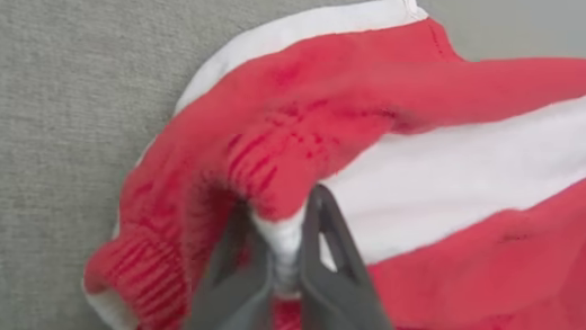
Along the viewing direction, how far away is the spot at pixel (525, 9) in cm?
That's 93.4 cm.
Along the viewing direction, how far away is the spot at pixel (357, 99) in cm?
That's 12.0 cm.
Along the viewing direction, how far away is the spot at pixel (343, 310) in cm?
That's 7.4 cm.
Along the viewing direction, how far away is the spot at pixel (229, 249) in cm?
That's 8.7 cm.
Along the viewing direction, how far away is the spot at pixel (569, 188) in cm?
That's 19.5 cm.
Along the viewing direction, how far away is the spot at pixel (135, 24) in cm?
That's 20.6 cm.
